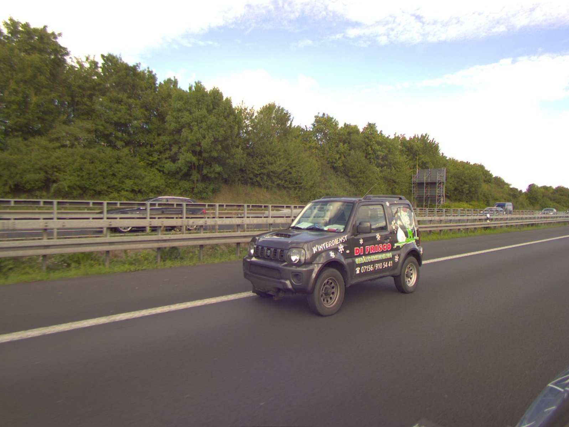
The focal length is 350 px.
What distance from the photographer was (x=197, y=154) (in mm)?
33014

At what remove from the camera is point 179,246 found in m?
10.3

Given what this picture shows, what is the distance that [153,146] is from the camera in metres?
32.6

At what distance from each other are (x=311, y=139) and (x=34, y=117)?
3457 centimetres

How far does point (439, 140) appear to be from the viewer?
67681mm

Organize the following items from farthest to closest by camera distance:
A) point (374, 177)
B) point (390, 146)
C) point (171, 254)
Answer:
1. point (390, 146)
2. point (374, 177)
3. point (171, 254)

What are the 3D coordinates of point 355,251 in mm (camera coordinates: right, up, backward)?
(1070, -547, -5411)

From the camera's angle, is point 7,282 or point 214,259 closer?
point 7,282

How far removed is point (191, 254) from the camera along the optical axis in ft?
35.8

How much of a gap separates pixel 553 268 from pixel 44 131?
33575mm

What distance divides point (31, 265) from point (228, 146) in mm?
25368

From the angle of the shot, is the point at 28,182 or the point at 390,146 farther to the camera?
the point at 390,146

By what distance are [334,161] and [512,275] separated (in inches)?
1802

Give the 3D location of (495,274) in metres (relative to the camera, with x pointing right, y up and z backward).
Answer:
(4.95, -1.36, -8.46)

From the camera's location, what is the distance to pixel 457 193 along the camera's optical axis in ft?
248

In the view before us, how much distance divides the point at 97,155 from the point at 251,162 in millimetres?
16685

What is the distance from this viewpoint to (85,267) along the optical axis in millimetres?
7862

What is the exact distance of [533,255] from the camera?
12.3 metres

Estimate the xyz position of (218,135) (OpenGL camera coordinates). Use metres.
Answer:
(-5.66, 6.44, -30.22)

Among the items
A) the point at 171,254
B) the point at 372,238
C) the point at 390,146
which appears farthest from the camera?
the point at 390,146

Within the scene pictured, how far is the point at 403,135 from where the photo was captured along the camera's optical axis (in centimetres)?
6755

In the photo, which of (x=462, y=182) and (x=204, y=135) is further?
(x=462, y=182)

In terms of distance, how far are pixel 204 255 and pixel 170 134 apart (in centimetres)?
2347
